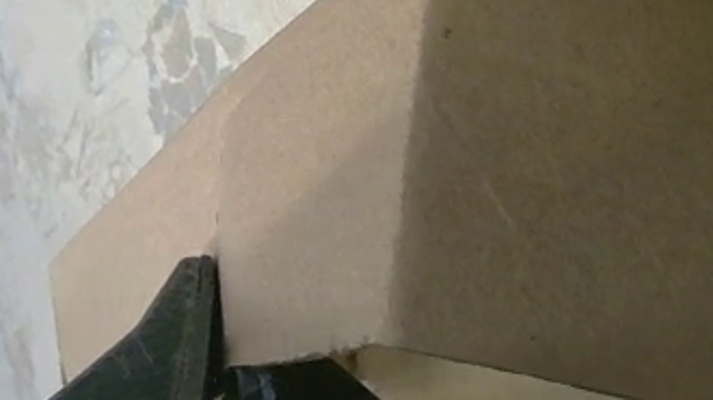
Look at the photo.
1. In this image, how far are the gripper's fingertips from the paper box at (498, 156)? In centimetres, please.
7.0 cm
